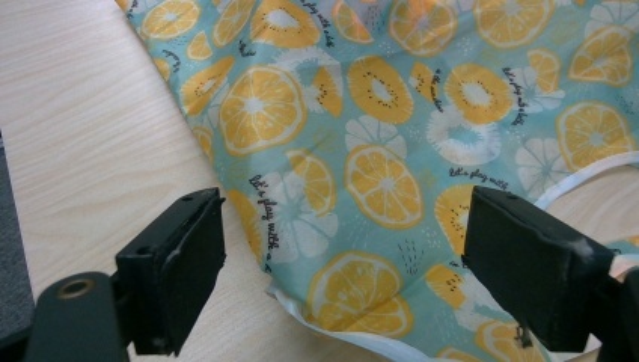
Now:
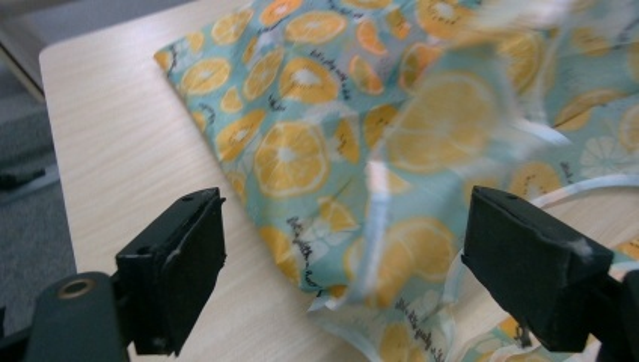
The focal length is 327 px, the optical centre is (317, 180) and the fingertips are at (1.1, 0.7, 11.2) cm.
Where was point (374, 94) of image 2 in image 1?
[361, 43]
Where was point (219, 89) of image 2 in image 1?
[186, 34]
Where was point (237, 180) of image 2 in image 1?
[203, 136]
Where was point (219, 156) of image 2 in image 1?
[184, 109]
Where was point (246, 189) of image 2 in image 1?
[213, 146]
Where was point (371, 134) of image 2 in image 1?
[357, 88]
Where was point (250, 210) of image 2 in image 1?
[218, 170]
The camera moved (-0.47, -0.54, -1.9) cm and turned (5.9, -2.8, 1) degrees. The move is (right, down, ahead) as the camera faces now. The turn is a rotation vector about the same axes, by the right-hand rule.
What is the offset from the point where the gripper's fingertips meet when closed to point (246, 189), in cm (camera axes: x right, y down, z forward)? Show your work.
Match in image 1: (213, 146)
Lens distortion: small
With the camera's turn undone = (213, 146) rotated by (-5.9, 2.8, -1) degrees = (231, 182)
Disparity in x = 231 - 246 = -15 px
Pixels from centre = 231 - 317 = -86 px
Depth = (focal length * move right - pixels from centre * move ahead) / disparity = (327 * (-0.47) - (-86) * (-1.9)) / (-15) = (-153.69 - 163.4) / (-15) = -317.09 / (-15) = 21.1 cm
Right of the camera = (x - centre x) * depth / focal length = (246 - 317) * 21.1 / 327 = -4.6 cm
Down from the camera = (y - centre y) * depth / focal length = (189 - 180) * 21.1 / 327 = 0.6 cm
From the fingertips = (right, down, depth) - fingertips = (-4.6, 0.6, 21.1) - (1.1, 0.7, 11.2) = (-5.7, -0.1, 9.9) cm
Would closing now pinch that exact spot? no
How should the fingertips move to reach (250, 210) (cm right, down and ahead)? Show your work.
Match in image 1: (218, 170)
Lens distortion: small
With the camera's turn undone = (218, 170) rotated by (-5.9, 2.8, -1) degrees = (235, 205)
Disparity in x = 235 - 250 = -15 px
Pixels from centre = 235 - 317 = -82 px
Depth = (focal length * move right - pixels from centre * move ahead) / disparity = (327 * (-0.47) - (-82) * (-1.9)) / (-15) = (-153.69 - 155.8) / (-15) = -309.49 / (-15) = 20.6 cm
Right of the camera = (x - centre x) * depth / focal length = (250 - 317) * 20.6 / 327 = -4.2 cm
Down from the camera = (y - centre y) * depth / focal length = (210 - 180) * 20.6 / 327 = 1.9 cm
From the fingertips = (right, down, depth) - fingertips = (-4.2, 1.9, 20.6) - (1.1, 0.7, 11.2) = (-5.3, 1.2, 9.4) cm
Would closing now pinch that exact spot? no
